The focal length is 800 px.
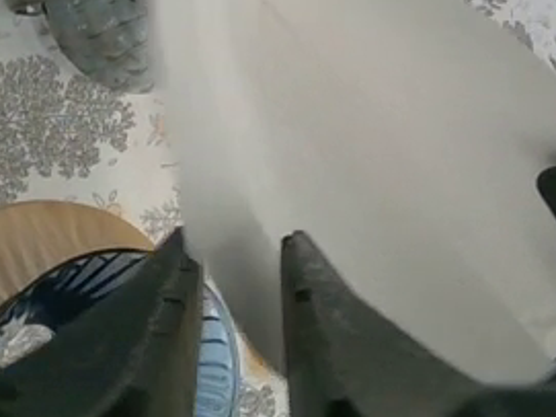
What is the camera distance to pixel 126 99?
1.518 feet

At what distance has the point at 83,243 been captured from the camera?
0.297 m

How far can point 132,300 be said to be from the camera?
0.102m

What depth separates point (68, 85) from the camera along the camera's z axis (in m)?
0.440

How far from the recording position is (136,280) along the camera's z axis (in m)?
0.111

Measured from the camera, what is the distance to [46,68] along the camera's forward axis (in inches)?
16.97

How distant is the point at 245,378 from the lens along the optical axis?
1.733 feet

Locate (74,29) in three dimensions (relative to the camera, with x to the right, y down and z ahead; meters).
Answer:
(-0.106, -0.093, 0.406)

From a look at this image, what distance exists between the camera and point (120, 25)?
392mm

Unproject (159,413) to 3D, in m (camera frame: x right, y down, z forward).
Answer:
(-0.013, 0.021, 0.086)

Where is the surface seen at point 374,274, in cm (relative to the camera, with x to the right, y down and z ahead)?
(2.0, 1.3, 16.9)

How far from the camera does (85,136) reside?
17.65 inches
